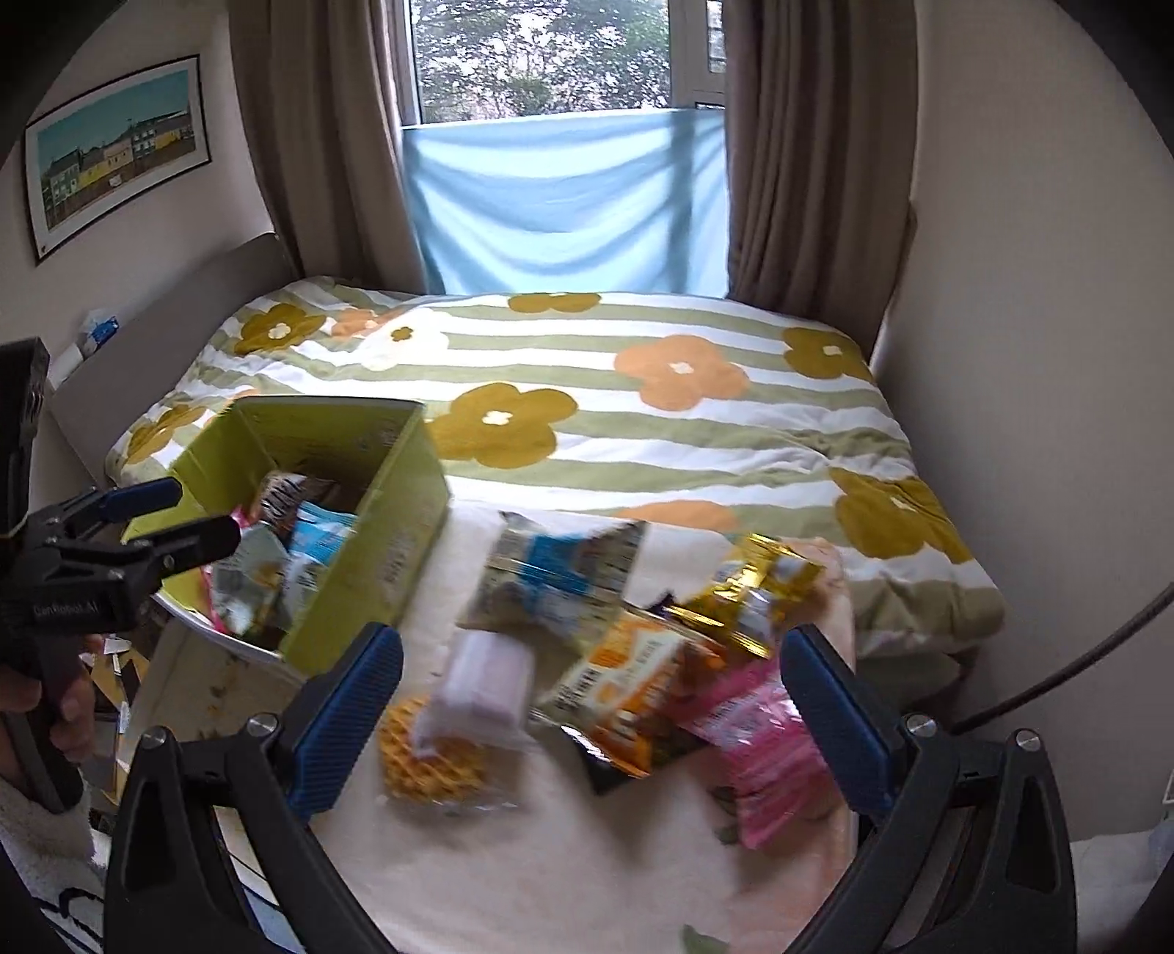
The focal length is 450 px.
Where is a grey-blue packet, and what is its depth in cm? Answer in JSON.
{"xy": [558, 573], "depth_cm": 33.3}
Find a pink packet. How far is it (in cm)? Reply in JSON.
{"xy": [764, 756], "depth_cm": 23.3}
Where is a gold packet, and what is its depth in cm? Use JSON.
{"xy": [756, 588], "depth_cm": 33.0}
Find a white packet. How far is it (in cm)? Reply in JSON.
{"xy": [485, 683], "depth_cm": 28.5}
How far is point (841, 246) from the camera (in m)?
0.99
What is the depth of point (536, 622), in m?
0.36
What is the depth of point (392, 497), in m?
0.33
